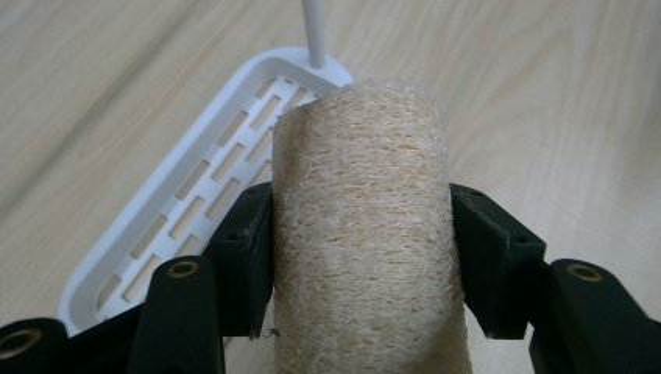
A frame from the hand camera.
the tray located at (142, 257) depth (metres): 0.151
the spot at (549, 303) depth (metres): 0.063
the spot at (64, 178) depth (metres): 0.166
the spot at (289, 203) depth (metres): 0.074
